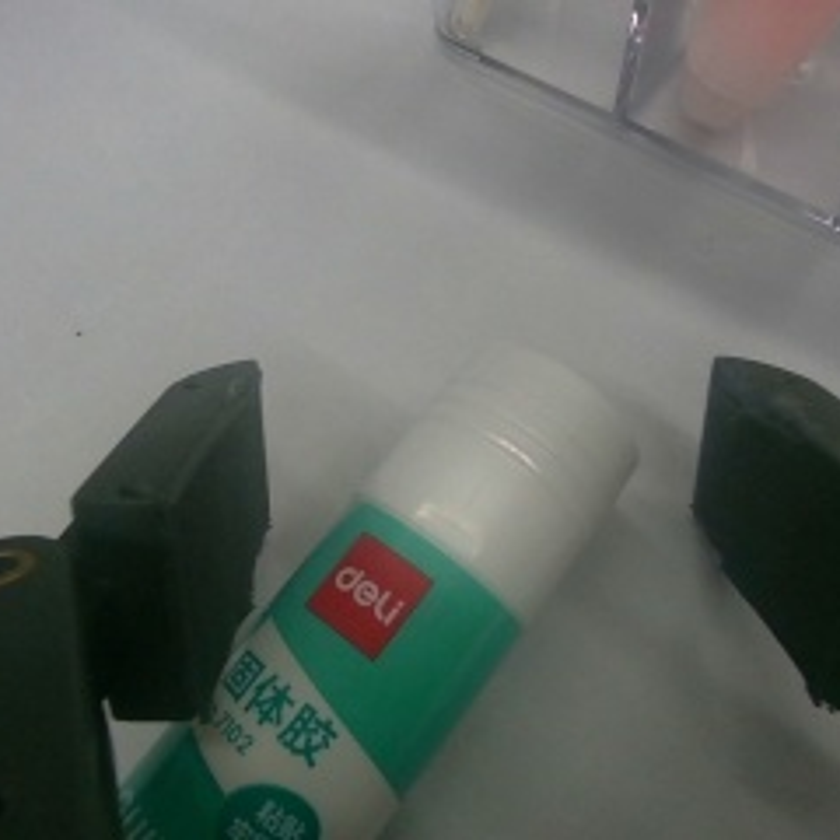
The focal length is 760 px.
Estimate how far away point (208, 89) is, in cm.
14.4
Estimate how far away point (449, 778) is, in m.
0.092
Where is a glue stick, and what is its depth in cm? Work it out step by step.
Pixel: (362, 666)
Edges: (303, 566), (470, 699)
Span in pixels = √((470 − 303)² + (699 − 566)²) = 213 px
Actual span ≈ 2.3 cm
Depth = focal length × actual span / span in pixels = 760 × 2.3 / 213 = 8.2 cm
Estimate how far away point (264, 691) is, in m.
0.075
